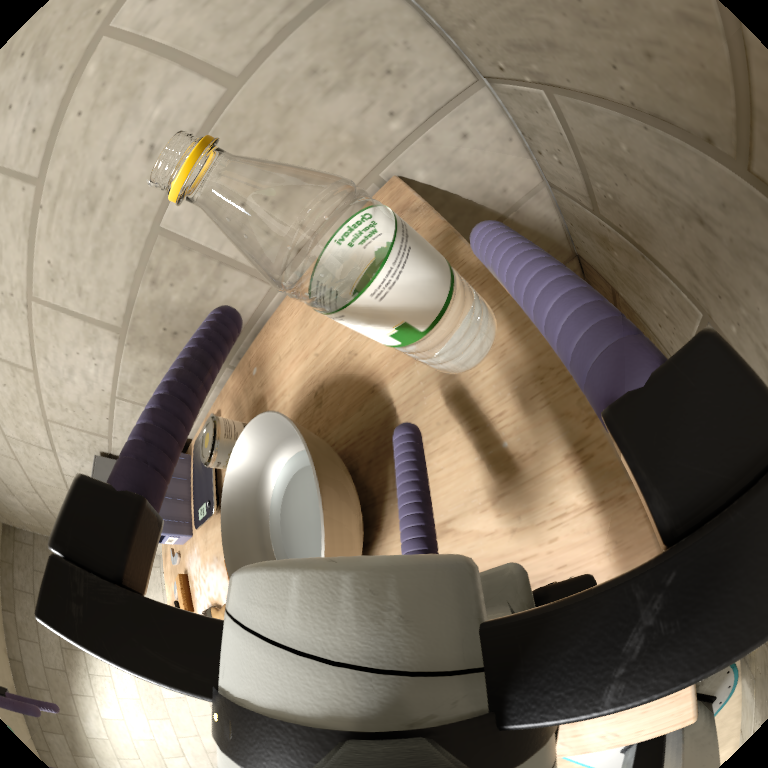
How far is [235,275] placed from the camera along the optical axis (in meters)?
0.424

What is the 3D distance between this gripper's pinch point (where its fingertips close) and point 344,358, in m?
0.180

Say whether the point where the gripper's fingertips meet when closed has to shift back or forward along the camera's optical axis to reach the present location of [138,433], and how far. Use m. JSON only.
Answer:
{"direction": "back", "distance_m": 0.075}

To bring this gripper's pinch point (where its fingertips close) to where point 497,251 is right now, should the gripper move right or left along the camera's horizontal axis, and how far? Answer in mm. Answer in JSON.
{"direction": "right", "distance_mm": 39}

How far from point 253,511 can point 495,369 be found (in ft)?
0.961

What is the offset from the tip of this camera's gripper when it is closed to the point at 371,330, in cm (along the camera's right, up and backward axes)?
(-0.1, 0.5, -1.6)

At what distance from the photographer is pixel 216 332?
10.4 centimetres

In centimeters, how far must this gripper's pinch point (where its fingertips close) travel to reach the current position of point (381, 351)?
14.0

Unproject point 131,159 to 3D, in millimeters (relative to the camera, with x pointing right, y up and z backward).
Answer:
(-322, 286, -219)

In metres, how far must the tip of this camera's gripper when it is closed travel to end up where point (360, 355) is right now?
0.160

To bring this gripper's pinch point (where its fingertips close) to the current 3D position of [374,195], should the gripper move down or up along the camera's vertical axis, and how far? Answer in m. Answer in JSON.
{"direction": "up", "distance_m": 0.244}

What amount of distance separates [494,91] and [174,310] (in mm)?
612

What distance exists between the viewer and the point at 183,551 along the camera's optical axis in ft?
2.124

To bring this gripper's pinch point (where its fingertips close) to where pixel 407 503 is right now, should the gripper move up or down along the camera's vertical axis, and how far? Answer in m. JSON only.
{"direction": "down", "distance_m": 0.079}

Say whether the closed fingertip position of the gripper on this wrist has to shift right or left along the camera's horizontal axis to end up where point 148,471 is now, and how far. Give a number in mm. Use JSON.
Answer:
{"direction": "left", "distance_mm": 54}

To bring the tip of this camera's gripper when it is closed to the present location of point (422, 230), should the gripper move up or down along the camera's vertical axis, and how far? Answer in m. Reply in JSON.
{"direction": "up", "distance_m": 0.135}

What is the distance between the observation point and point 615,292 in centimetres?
49.5

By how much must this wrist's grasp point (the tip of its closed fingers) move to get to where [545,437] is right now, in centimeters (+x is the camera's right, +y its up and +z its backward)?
(10.0, -5.3, -2.2)

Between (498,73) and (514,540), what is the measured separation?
481mm

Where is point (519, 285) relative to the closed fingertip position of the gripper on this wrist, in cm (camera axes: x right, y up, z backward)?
(4.0, 0.3, 7.0)
